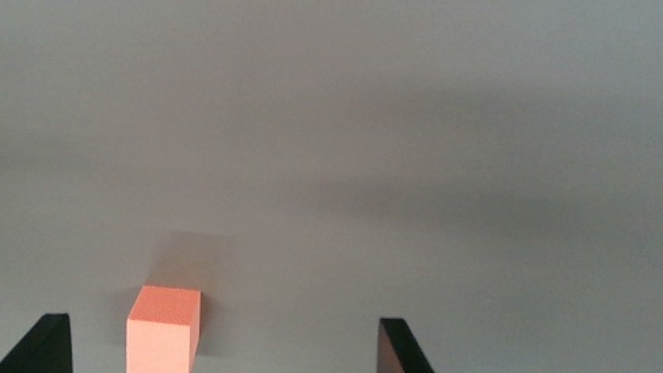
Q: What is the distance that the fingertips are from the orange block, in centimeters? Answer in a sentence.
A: The orange block sits 35.8 cm from the gripper's fingertips.
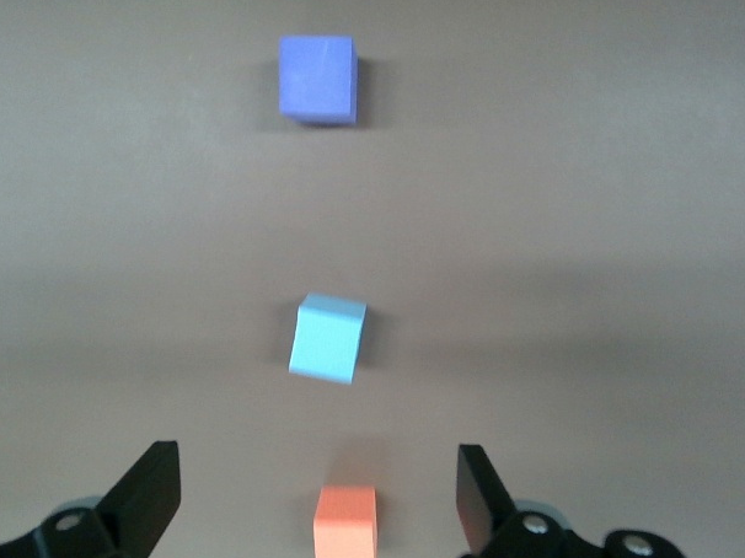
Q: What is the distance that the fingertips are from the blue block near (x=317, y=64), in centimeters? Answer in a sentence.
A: The blue block near (x=317, y=64) sits 33.3 cm from the gripper's fingertips.
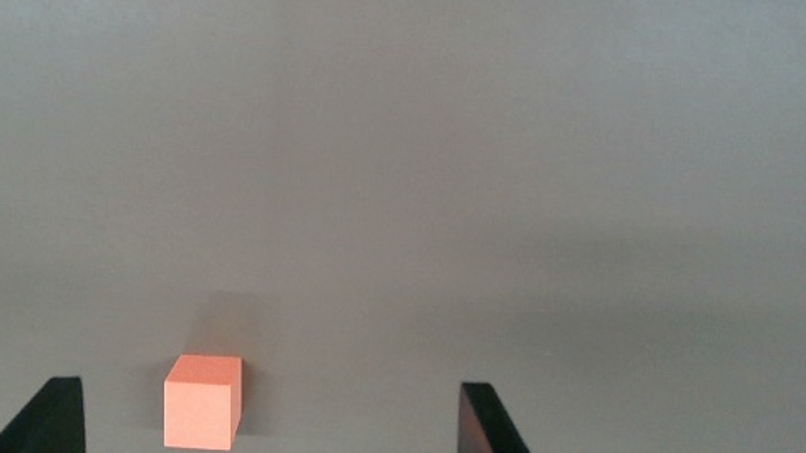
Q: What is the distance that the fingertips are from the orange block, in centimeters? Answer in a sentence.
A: The orange block sits 43.8 cm from the gripper's fingertips.
